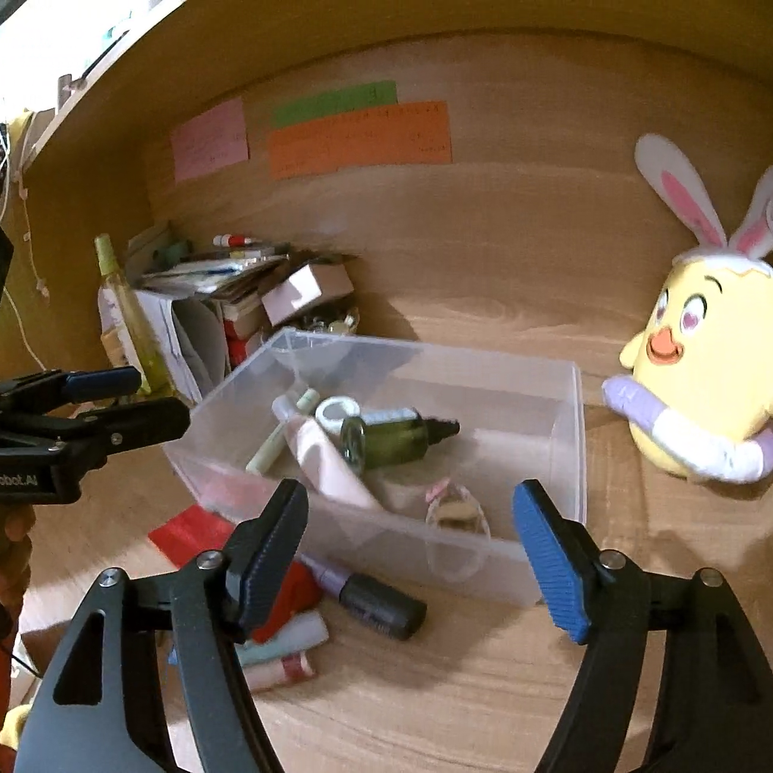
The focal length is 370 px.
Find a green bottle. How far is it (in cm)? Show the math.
Location: (379, 439)
Endpoints: (394, 410), (406, 462)
Apparent size = √((406 − 394)² + (462 − 410)²) = 53 px
Real size ≈ 3.8 cm
Distance = focal length × real size ÷ apparent size = 370 × 3.8 ÷ 53 = 26.5 cm
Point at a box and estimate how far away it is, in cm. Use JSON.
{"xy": [518, 409], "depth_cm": 29.3}
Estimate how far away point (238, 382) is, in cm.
27.3
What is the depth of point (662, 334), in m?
0.221
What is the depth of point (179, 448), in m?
0.206
